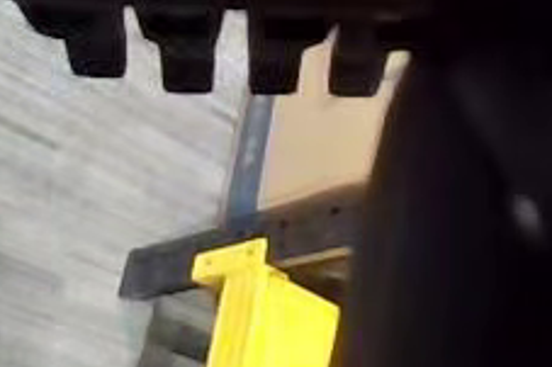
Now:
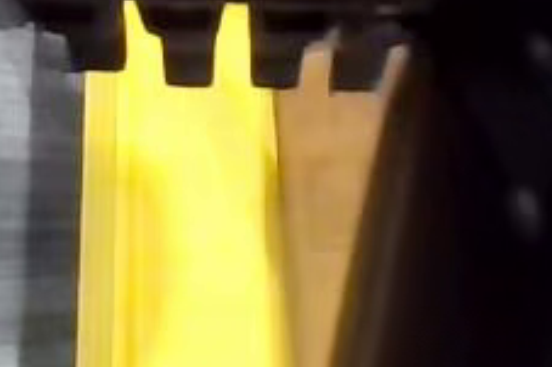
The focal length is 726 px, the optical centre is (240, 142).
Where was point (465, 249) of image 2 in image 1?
on the gripper
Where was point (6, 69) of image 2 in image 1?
[123, 344]
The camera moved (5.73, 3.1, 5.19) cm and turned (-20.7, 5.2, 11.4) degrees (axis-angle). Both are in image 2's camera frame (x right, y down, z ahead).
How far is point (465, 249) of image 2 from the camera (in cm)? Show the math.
Same point in image 1: it moves with the camera, so can't triangulate
Estimated depth ~ 4.9 cm
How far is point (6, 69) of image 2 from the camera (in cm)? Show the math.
Same point in image 1: (123, 344)
Lens distortion: small
Without the rotation = (123, 344) rotated by (20.7, -5.2, -11.4) degrees = (76, 104)
Parallax in x = 76 - 6 = 70 px
Pixels from centre = 76 - 240 = -164 px
Depth = (focal length * move right - pixels from centre * move ahead) / parallax = (726 * 5.73 - (-164) * 5.19) / 70 = (4159.98 - (-851.16)) / 70 = 5011.14 / 70 = 71.6 cm
